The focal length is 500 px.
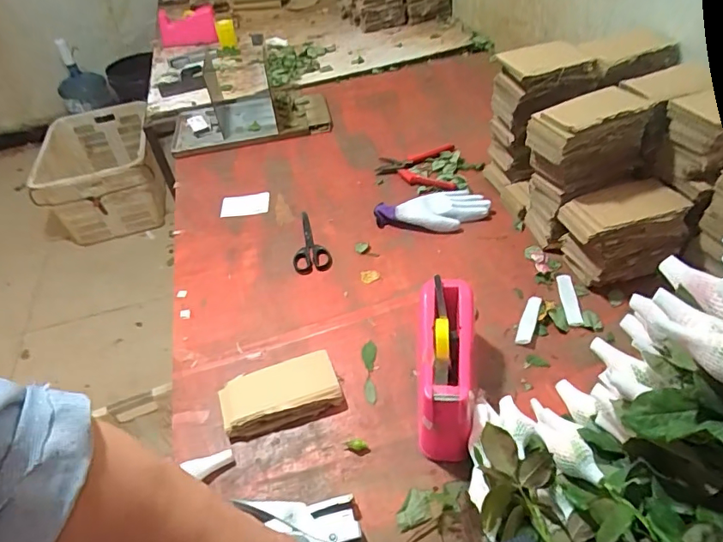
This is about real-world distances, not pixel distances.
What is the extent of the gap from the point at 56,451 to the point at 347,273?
57.4cm

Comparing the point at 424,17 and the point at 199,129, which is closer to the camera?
the point at 199,129

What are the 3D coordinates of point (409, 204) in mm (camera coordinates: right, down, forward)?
(87, -120, 897)

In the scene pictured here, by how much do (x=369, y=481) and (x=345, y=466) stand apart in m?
0.04

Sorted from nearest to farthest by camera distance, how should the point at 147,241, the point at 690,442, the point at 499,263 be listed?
the point at 690,442
the point at 499,263
the point at 147,241

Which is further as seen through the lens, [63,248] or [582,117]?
[63,248]

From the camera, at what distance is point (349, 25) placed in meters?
1.76

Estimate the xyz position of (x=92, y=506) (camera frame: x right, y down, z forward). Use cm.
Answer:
(-16.7, 14.6, 31.0)

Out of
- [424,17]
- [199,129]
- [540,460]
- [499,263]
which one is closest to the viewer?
[540,460]

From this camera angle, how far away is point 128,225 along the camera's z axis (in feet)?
7.15

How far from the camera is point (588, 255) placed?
2.349 ft

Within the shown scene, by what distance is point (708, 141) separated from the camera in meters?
0.67

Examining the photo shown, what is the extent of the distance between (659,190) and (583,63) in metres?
0.24

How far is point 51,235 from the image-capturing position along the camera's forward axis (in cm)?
222.4

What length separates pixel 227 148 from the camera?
45.25 inches

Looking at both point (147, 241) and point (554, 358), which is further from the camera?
point (147, 241)

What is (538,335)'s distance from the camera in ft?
2.31

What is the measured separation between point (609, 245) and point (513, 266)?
15.2 centimetres

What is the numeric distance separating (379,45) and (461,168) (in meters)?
0.77

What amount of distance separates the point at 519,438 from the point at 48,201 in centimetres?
212.8

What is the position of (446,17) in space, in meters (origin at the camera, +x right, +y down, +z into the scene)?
(0.289, -0.864, 1.687)

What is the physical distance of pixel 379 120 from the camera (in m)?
1.22

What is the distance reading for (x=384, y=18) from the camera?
1.65m
